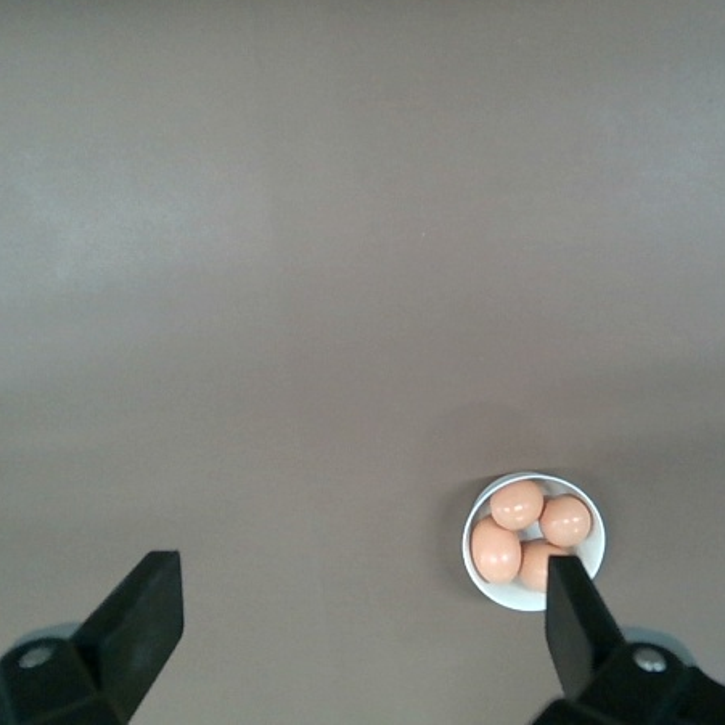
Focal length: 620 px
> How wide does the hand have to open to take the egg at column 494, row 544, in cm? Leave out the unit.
4.0
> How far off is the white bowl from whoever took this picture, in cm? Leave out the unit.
51.8
